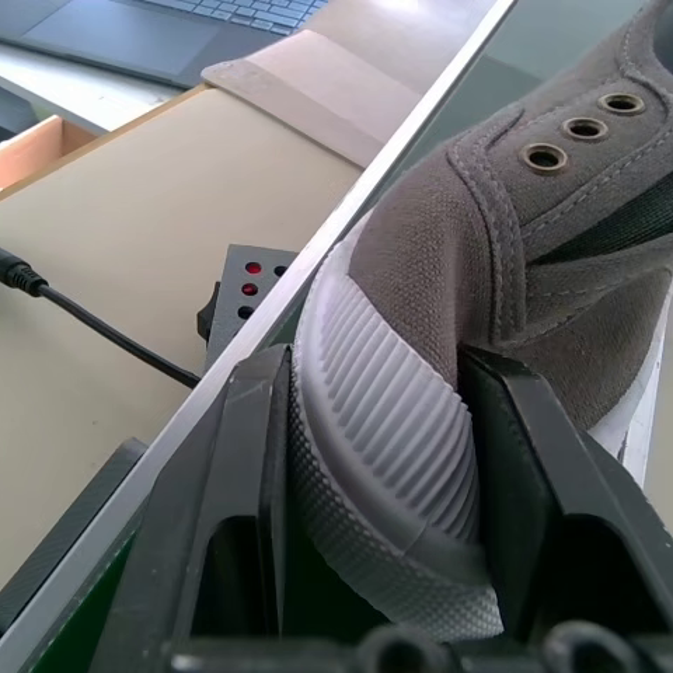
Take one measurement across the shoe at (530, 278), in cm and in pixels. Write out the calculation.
True size ≈ 5.8 cm
Endpoints: (387, 193), (648, 349)
Size in pixels = √((648 - 387)² + (349 - 193)²) = 304 px
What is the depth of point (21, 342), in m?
0.20
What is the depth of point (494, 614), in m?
0.07
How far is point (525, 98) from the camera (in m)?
0.11
